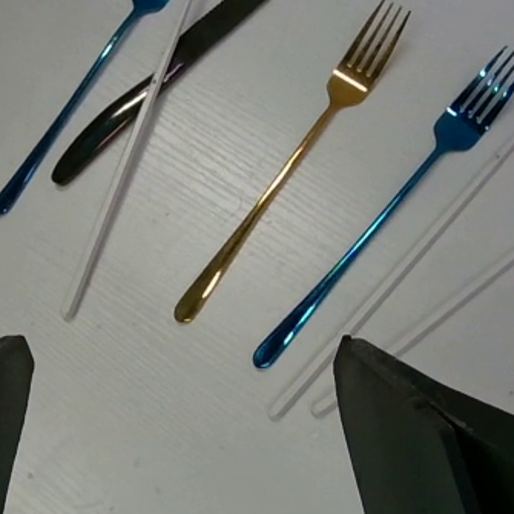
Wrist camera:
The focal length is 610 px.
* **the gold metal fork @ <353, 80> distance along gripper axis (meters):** 0.222
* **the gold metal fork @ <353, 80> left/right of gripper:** right
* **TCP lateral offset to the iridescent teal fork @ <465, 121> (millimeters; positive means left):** -154
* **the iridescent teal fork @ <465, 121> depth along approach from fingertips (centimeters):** 19.1
